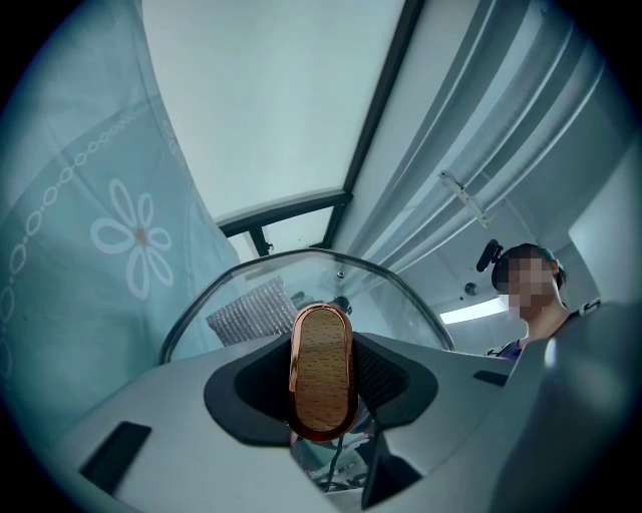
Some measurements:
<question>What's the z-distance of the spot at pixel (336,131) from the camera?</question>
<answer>The estimated depth of the spot at pixel (336,131) from the camera is 80.4 centimeters.</answer>
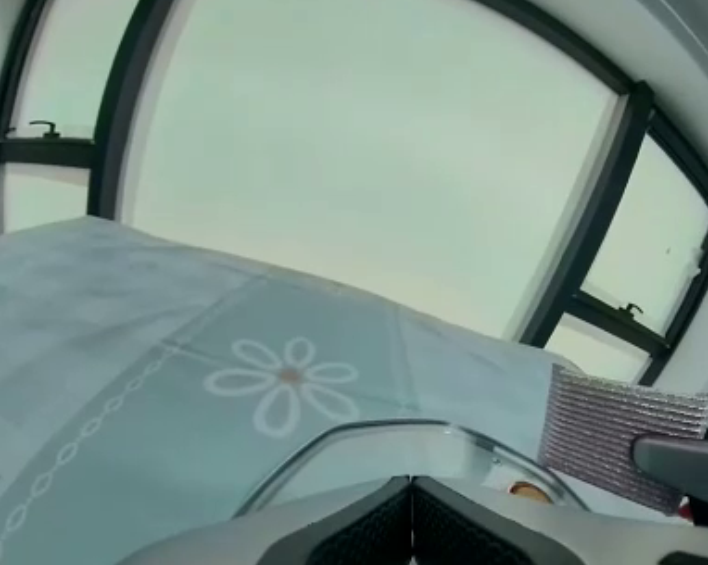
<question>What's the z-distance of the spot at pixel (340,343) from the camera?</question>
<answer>The estimated depth of the spot at pixel (340,343) from the camera is 37.2 centimeters.</answer>
